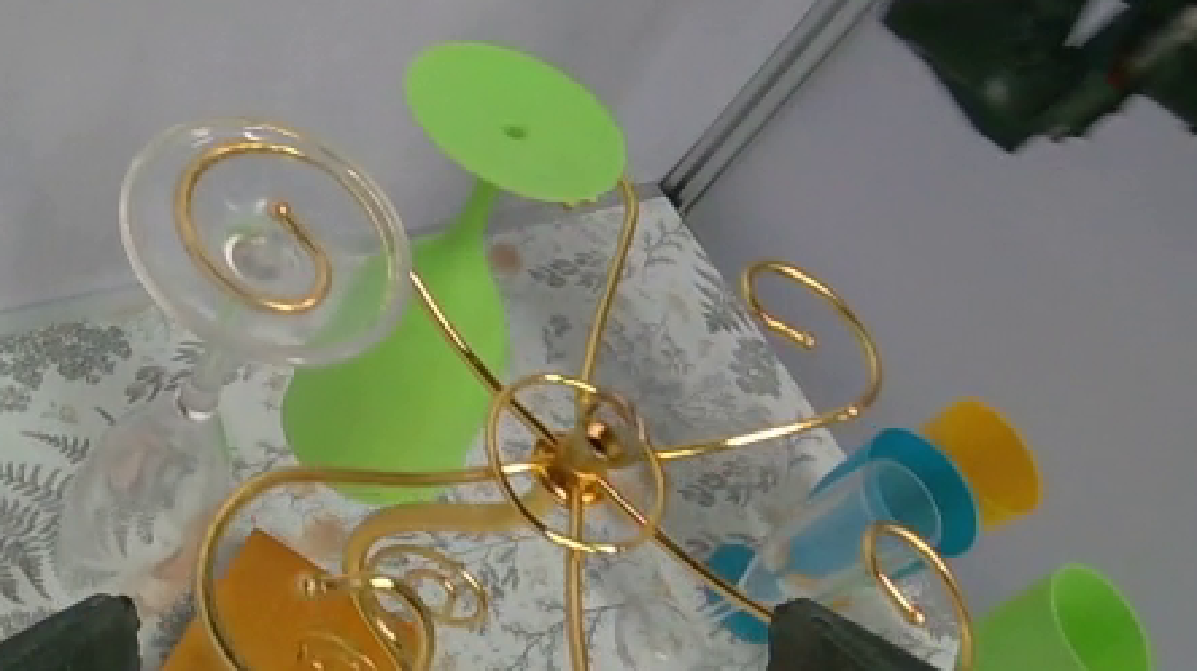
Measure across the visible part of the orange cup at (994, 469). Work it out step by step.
Physical span ≈ 8.2 cm
Edge pixels: (953, 402), (1021, 512)
Span in the image = sqrt((1021 - 953)^2 + (512 - 402)^2) = 129 px
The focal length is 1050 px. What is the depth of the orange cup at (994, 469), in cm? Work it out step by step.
Depth = focal length * physical span / span in the image = 1050 * 8.2 / 129 = 66.7 cm
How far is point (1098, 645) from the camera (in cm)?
64.6
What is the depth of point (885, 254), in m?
0.850
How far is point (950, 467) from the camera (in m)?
0.636
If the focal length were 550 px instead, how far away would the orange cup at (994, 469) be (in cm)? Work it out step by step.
Depth = focal length * physical span / span in the image = 550 * 8.2 / 129 = 35.0 cm
